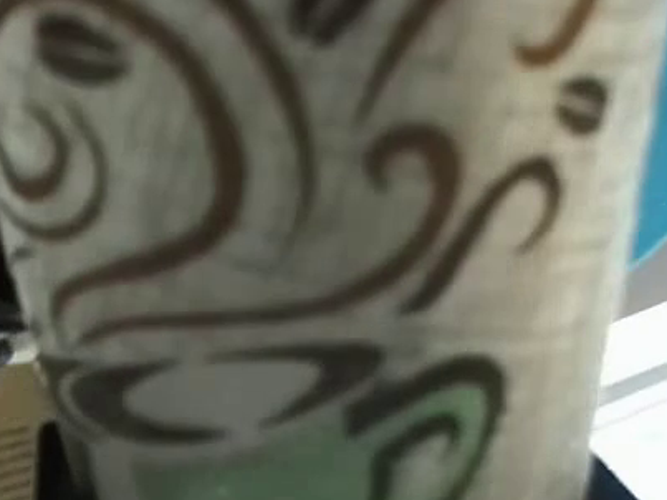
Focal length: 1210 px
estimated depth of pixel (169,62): 9.2 cm
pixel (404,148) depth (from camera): 9.8 cm
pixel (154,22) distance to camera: 9.0 cm
